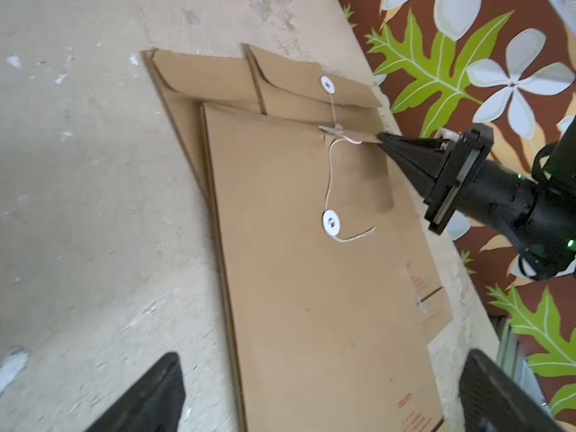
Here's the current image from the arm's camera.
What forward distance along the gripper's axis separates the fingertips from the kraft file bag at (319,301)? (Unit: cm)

15.7 centimeters.

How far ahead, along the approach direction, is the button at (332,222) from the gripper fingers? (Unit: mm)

About 229 millimeters.

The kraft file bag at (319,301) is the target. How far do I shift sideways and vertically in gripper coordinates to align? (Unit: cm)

Left by 0.7 centimeters, down by 13.4 centimeters.

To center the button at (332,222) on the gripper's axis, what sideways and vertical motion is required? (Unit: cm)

Right by 0.5 centimeters, down by 10.4 centimeters.

